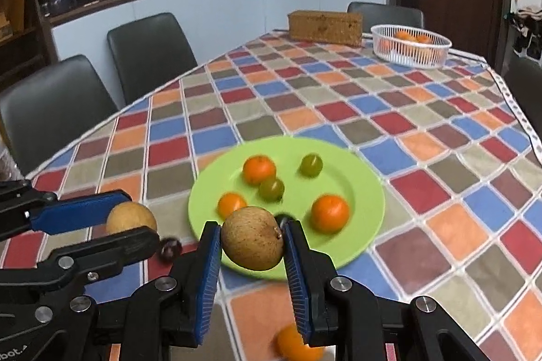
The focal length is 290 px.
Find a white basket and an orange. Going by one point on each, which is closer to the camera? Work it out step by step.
White basket: pixel (412, 54), depth ≈ 69.7 cm
Orange: pixel (329, 212), depth ≈ 26.8 cm
Compare the depths: 26.8 < 69.7
Closer to the camera: orange
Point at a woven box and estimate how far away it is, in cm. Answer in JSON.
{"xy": [316, 26], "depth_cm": 89.4}
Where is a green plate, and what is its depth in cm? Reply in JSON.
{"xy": [345, 176], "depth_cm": 34.0}
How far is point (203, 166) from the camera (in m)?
0.406
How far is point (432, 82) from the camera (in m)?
0.604
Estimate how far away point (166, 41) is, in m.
1.146
